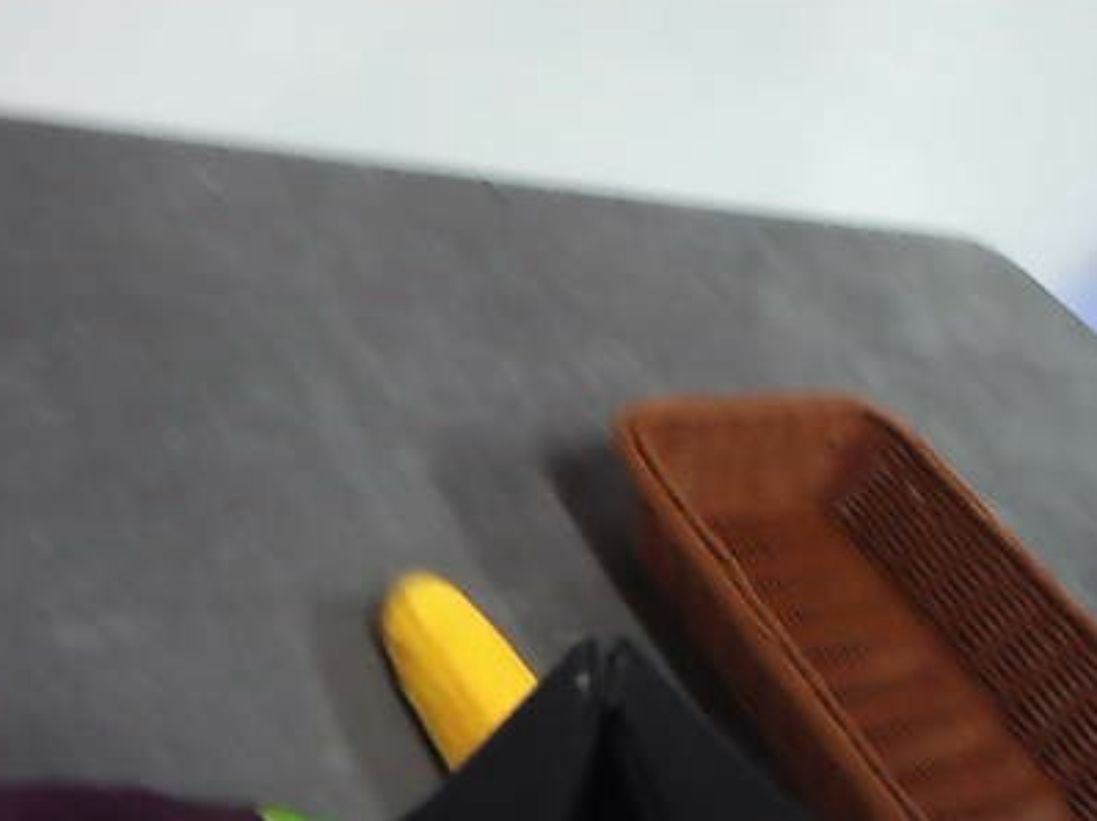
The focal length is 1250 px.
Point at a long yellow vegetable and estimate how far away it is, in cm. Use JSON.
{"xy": [461, 673], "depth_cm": 44.3}
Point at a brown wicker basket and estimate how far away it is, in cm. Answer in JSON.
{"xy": [933, 695], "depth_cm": 57.8}
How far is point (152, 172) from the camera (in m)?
0.682
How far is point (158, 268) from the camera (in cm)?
61.5
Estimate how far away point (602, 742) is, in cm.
10.8
